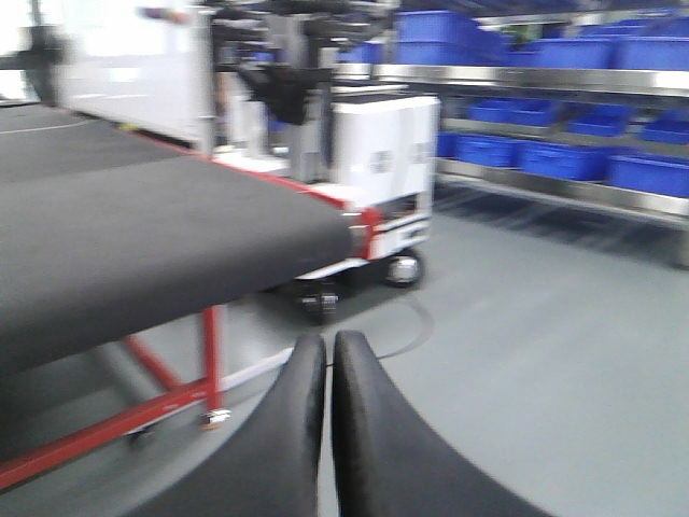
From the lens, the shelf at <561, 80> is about 273 cm away.
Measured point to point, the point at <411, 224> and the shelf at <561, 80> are 118 cm apart.
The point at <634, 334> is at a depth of 203 cm.
